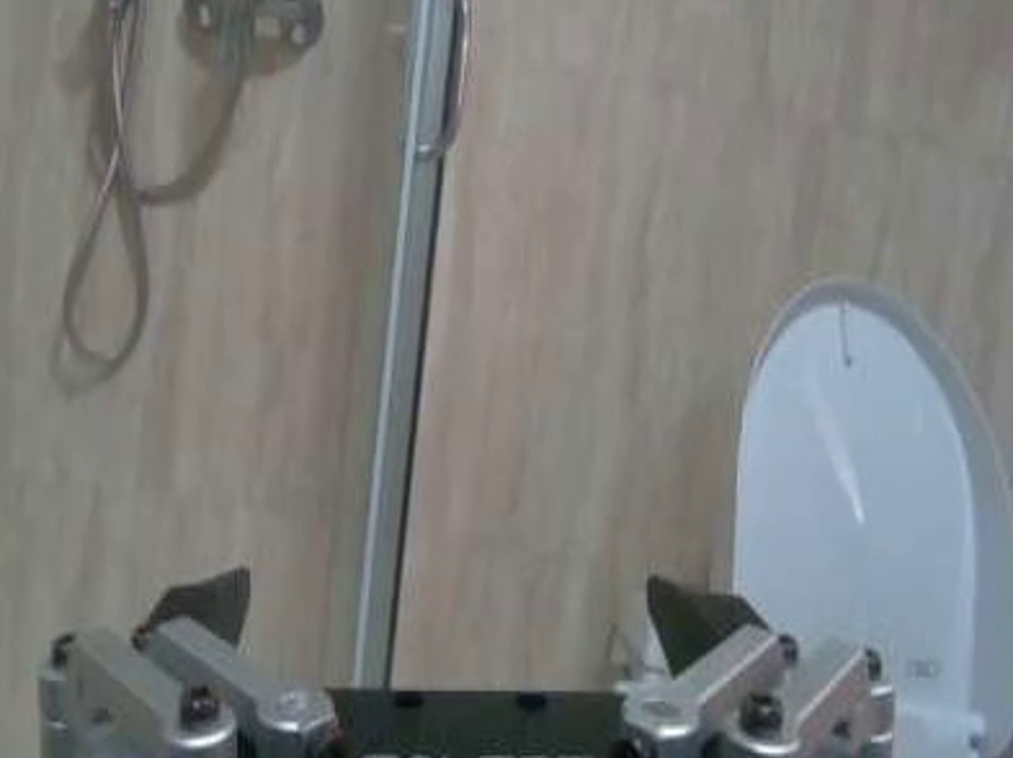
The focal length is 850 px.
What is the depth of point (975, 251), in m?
1.469
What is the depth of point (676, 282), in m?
1.410
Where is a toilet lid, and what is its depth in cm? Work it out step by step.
Pixel: (875, 516)
Endpoints: (738, 518), (1011, 518)
Size in pixels = 1011 - 738 = 273 px
Real size ≈ 37.0 cm
Distance = focal length * real size / size in pixels = 850 * 37.0 / 273 = 115.2 cm
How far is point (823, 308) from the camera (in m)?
1.194
